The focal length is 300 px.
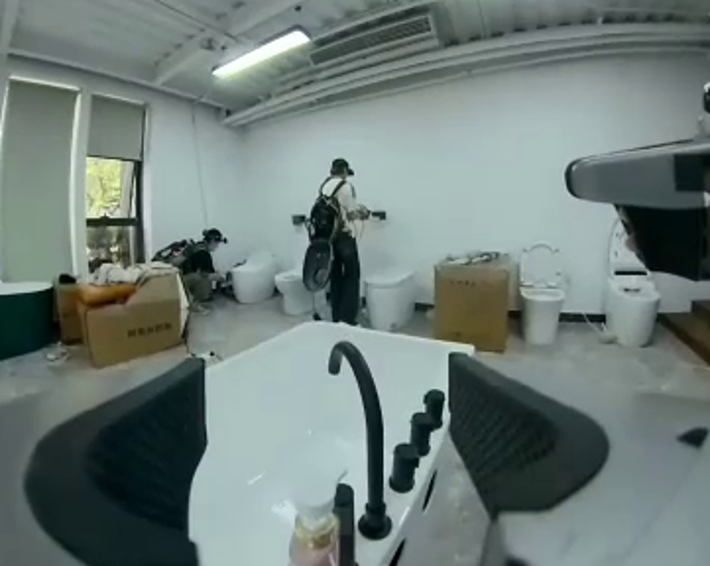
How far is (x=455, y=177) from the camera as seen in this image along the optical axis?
2.76 m

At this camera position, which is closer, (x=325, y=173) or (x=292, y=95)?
(x=292, y=95)

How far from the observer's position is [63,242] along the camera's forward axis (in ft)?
7.22

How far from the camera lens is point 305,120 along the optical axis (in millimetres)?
3322

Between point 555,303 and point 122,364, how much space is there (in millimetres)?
3292

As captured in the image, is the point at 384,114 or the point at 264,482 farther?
the point at 384,114

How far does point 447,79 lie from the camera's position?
8.134 feet

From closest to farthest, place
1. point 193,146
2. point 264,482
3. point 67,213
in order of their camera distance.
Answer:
point 264,482 → point 67,213 → point 193,146

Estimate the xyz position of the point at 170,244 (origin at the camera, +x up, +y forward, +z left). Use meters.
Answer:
(0.383, 3.102, 2.178)

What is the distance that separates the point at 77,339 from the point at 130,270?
0.84 m

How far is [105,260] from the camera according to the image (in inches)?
107.41

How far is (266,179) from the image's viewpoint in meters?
3.78

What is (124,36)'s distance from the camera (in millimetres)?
1640

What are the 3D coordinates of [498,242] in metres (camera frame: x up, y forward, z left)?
(0.348, 2.738, -1.386)

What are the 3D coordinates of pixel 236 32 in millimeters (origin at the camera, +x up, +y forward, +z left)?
(2039, 1765, 957)

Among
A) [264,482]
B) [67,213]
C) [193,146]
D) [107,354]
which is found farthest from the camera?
[193,146]

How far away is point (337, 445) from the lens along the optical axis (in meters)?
1.24

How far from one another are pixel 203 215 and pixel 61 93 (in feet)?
7.28

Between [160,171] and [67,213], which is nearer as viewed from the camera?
[67,213]

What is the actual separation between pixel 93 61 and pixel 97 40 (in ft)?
0.82

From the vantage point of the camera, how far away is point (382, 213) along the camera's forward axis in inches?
123.61

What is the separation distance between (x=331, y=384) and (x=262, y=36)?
2.95 m

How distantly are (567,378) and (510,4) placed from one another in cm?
296.4
